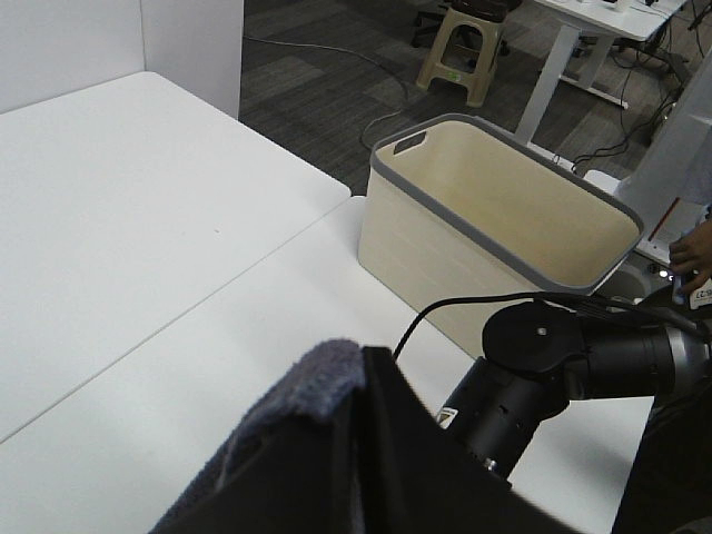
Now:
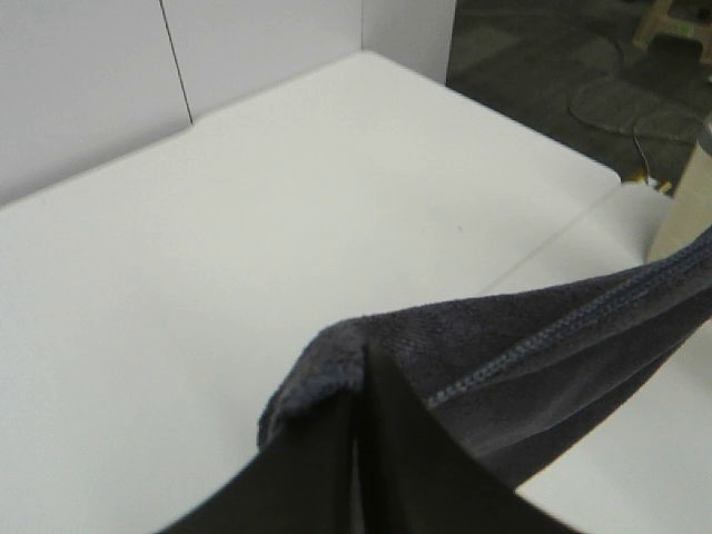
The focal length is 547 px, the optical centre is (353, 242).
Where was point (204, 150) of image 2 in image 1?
out of view
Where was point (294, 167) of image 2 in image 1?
[62, 175]
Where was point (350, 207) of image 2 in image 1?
[115, 212]
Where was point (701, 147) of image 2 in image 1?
[372, 166]
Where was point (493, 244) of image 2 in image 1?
[241, 242]
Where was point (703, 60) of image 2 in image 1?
[469, 103]
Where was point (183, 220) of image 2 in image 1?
out of view
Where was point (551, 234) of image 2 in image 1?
[290, 234]
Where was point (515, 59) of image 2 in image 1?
[318, 90]
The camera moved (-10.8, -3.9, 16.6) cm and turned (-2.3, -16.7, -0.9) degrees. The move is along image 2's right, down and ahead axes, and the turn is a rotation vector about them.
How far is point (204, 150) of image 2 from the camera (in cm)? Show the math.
Same point in image 1: out of view, so can't triangulate
Depth ≈ 91.8 cm
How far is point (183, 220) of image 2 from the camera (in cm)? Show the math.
Same point in image 1: out of view, so can't triangulate
Depth ≈ 79.5 cm
